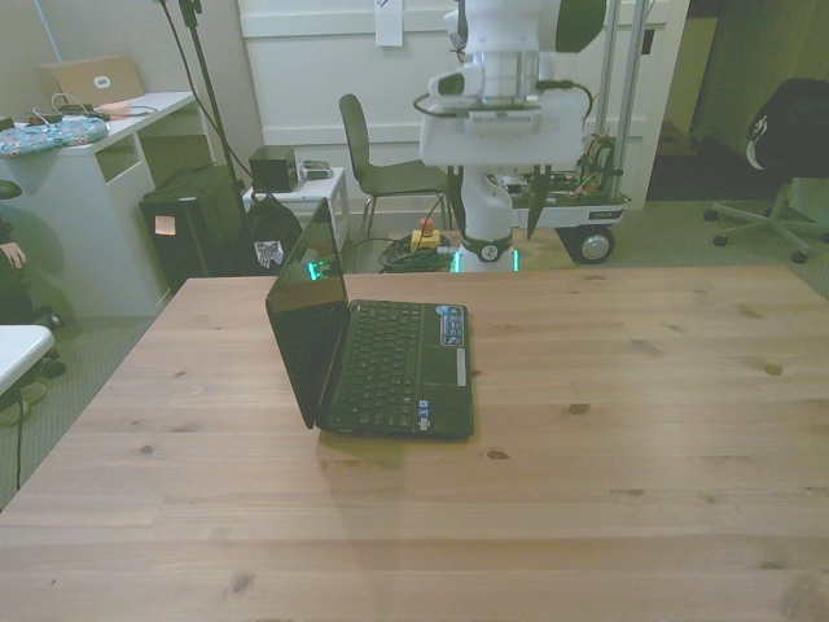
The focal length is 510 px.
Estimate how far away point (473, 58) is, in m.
0.586
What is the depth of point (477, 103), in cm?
61.1
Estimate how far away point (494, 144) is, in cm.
63.0
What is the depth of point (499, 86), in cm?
57.9
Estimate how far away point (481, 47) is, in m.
0.574
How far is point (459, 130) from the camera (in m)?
0.631
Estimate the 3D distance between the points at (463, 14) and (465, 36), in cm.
2.4
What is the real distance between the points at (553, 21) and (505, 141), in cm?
15.6
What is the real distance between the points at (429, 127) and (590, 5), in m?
0.236
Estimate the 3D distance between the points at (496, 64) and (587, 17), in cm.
14.5
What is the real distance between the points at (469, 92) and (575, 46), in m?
0.169
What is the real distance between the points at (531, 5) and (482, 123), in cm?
13.2
